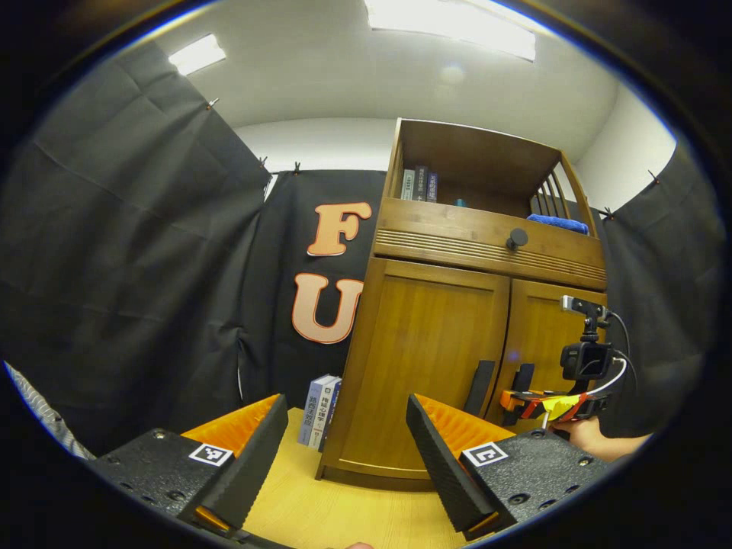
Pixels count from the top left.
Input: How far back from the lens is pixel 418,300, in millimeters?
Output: About 434mm.
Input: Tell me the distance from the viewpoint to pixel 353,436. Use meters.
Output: Approximately 0.375m.
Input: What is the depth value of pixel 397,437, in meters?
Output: Roughly 0.365m.
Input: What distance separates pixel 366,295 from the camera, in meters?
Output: I'd estimate 0.448m.
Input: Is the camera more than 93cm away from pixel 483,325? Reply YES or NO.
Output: NO
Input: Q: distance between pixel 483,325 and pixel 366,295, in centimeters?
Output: Roughly 22.8cm in a straight line.
